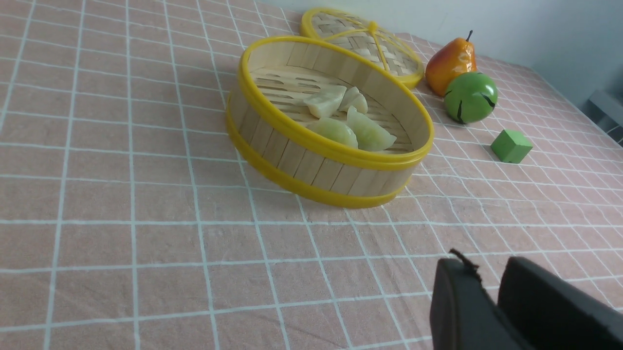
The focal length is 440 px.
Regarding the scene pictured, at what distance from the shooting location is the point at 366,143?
1.529ft

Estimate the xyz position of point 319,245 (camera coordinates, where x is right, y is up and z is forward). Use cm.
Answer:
(0.4, -6.0, 40.4)

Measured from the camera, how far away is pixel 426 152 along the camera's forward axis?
0.45 metres

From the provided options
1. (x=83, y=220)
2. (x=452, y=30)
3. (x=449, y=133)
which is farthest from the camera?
(x=452, y=30)

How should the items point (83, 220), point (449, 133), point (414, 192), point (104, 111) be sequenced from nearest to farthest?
point (83, 220) < point (104, 111) < point (414, 192) < point (449, 133)

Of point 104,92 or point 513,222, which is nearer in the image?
point 104,92

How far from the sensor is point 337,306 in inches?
14.37

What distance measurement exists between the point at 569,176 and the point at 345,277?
19.96 inches

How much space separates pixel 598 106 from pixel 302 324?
3.626 ft

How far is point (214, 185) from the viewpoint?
15.95 inches

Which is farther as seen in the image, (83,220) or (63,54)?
(63,54)

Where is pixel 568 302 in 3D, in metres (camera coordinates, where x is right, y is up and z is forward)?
(0.053, -0.026, 0.093)

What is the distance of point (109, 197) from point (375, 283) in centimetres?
23.7

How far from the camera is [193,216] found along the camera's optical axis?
0.37 metres

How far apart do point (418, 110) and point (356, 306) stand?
245mm

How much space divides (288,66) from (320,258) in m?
0.27

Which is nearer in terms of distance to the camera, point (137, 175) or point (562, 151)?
point (137, 175)

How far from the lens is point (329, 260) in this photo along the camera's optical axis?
15.63 inches

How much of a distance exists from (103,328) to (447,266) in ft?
0.82

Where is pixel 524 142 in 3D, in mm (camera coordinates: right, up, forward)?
(299, 55, 630)

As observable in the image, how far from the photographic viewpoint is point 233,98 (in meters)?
0.45

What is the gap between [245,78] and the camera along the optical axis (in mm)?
432

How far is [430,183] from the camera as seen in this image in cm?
54.0
